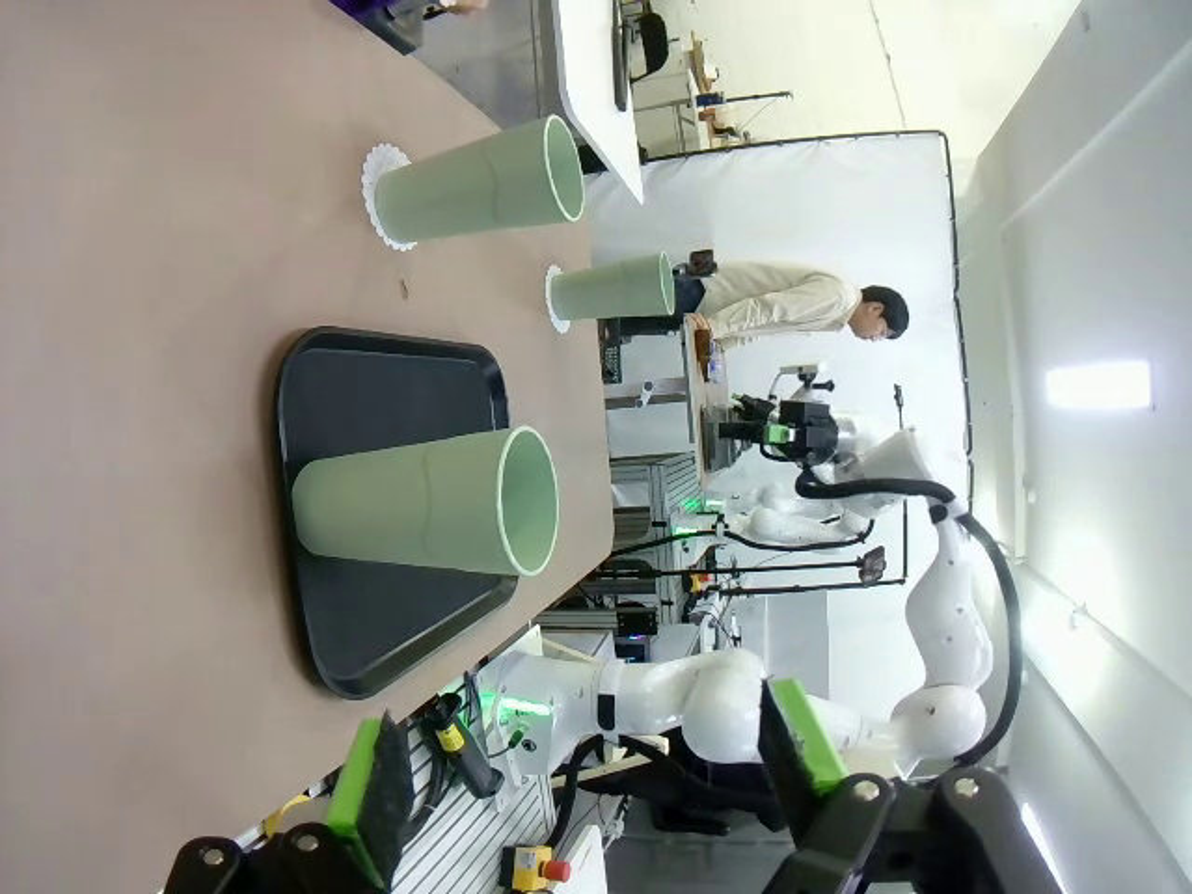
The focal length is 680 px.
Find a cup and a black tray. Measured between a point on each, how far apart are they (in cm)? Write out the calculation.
Cup: at (470, 501), depth ≈ 35.3 cm
Black tray: at (358, 392), depth ≈ 49.4 cm
Difference in the image plane ≈ 13.5 cm
Depth difference = 49.4 - 35.3 = 14.1 cm
Distance = √(difference in the image plane² + depth difference²) = √(13.5² + 14.1²) = 19.5 cm
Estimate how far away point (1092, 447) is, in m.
2.594
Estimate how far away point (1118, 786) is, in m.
2.120
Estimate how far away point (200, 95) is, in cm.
31.6
